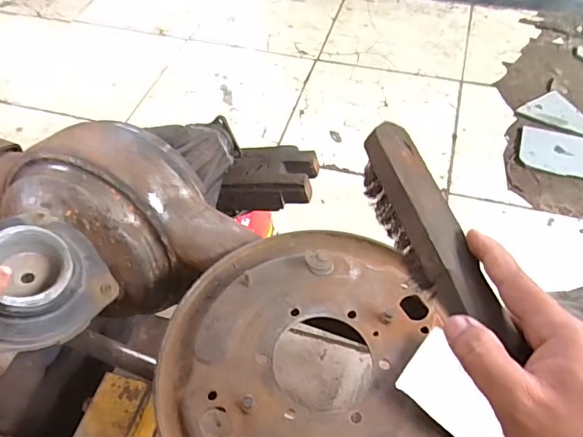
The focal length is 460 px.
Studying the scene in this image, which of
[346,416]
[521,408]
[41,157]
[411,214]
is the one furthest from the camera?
[41,157]

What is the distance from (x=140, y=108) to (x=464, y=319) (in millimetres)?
1048

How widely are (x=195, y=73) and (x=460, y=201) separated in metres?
0.737

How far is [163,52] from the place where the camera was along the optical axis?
124.8 cm

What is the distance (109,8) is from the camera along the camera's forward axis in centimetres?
135.2

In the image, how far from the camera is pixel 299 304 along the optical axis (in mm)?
469

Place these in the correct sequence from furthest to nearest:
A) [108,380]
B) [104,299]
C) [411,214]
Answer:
[108,380] > [104,299] > [411,214]

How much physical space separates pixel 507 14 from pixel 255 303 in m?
1.229

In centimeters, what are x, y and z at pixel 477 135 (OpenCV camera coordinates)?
(43.2, -19.4, 106.5)

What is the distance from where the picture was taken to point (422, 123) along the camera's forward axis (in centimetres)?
109.0

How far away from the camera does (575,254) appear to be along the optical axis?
90.4cm

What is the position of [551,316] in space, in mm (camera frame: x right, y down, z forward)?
(140, 53, 246)

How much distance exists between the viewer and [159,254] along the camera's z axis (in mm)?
525

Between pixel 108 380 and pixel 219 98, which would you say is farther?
pixel 219 98

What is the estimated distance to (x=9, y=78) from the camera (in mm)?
1190

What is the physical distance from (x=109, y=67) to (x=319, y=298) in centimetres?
101.7

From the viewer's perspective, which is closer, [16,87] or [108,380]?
[108,380]

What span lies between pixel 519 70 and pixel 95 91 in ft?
3.546

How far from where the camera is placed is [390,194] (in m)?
0.317

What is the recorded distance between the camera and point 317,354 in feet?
2.626

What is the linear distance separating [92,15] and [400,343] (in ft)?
4.367

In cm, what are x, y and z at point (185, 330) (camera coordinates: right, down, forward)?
(-10.6, 11.3, 46.2)
